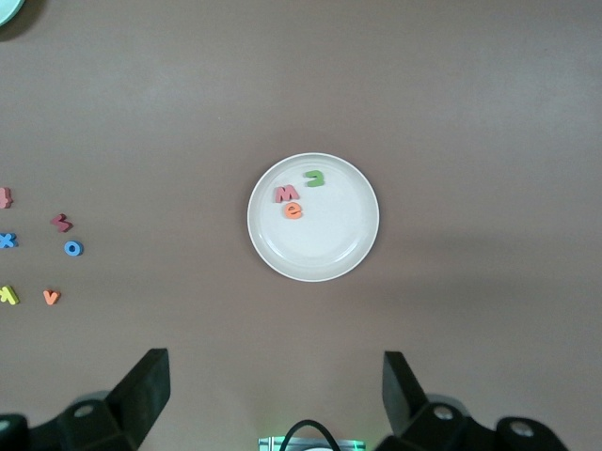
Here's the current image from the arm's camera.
How big is the sideways gap from the hand to the beige plate at x=321, y=245, and which way? Answer in a sentence.
It comes to 4.3 centimetres right.
Distance the end effector must still advance to come level with the beige plate at x=321, y=245? Tell me briefly.
The beige plate at x=321, y=245: 41.5 centimetres.
